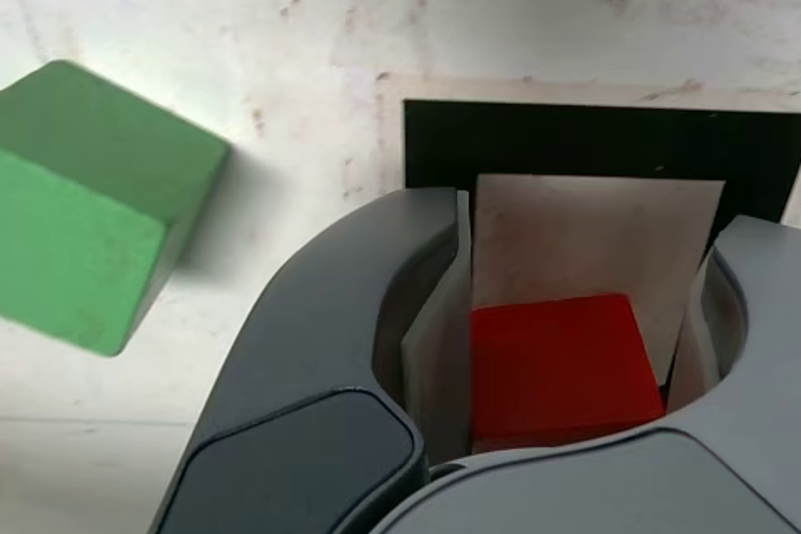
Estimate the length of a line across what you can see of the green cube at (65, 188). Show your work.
Physical size ≈ 5.5 cm
Edges: (3, 314), (117, 87)
Size in the image = √((117 − 3)² + (314 − 87)²) = 254 px
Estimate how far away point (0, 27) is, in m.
0.140
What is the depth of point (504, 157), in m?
0.158
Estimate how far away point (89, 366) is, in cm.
19.7
